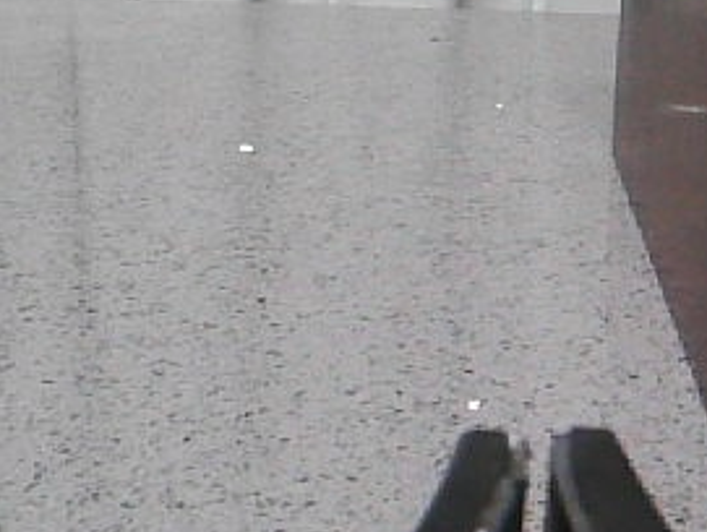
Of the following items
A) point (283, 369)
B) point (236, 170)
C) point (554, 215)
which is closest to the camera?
point (283, 369)

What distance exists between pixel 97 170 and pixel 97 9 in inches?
10.35

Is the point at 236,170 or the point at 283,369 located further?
the point at 236,170

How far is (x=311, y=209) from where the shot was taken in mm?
466

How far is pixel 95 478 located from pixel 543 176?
0.24 meters

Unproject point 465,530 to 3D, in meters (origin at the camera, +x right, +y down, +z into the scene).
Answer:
(0.008, 0.019, 0.093)

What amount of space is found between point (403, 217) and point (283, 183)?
2.19 inches

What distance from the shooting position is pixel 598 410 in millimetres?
334

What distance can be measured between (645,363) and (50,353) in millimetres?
165

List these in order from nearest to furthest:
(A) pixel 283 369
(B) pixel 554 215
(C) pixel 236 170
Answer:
(A) pixel 283 369 → (B) pixel 554 215 → (C) pixel 236 170

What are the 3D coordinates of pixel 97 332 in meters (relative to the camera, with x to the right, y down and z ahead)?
(-0.072, 0.018, 0.386)

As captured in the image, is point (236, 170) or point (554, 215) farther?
point (236, 170)

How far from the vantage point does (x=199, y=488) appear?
0.31 metres

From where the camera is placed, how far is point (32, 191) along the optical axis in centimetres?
49.1

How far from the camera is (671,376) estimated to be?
1.147ft

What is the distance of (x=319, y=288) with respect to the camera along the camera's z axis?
40.8 cm

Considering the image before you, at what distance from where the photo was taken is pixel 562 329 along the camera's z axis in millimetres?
378

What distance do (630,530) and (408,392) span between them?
0.26 m

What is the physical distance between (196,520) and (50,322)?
0.374 feet

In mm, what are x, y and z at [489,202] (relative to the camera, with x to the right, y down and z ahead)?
(49, -23, 471)

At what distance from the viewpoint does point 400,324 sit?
0.39 m

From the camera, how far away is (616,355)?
1.186 ft
